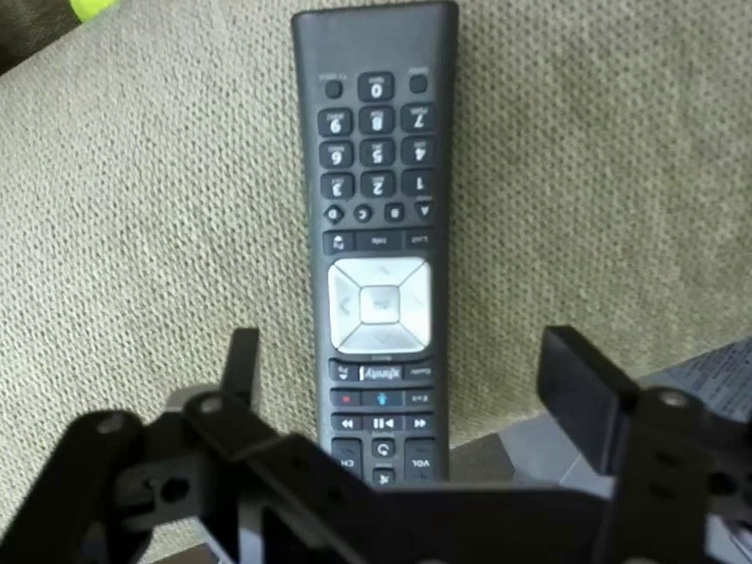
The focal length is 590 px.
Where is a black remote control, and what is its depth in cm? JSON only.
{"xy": [373, 50], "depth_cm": 17.5}
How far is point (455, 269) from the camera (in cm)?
21.1
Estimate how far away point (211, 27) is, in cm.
22.9
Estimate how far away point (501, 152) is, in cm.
20.0
